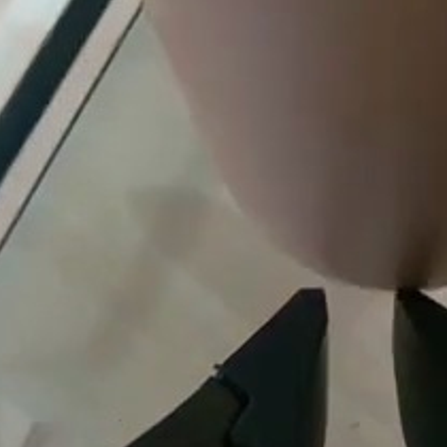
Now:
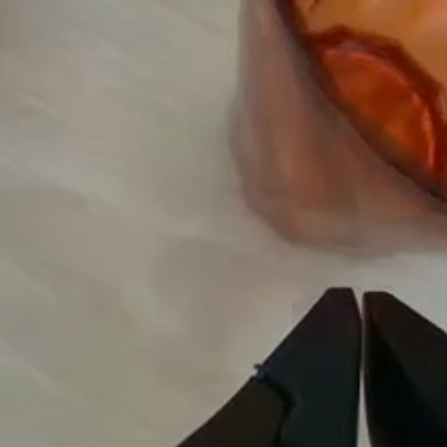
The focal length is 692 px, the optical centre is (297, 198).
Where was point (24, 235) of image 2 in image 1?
hidden
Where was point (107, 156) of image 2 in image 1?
out of view
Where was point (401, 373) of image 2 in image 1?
on the gripper
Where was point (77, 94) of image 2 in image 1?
out of view
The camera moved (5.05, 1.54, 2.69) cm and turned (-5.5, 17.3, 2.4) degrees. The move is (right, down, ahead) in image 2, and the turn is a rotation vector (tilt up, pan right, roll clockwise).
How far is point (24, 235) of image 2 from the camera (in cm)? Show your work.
Same point in image 1: hidden, so can't triangulate
Estimated depth ≈ 18.2 cm
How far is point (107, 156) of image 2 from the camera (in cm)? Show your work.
Same point in image 1: out of view, so can't triangulate
Estimated depth ≈ 19.1 cm
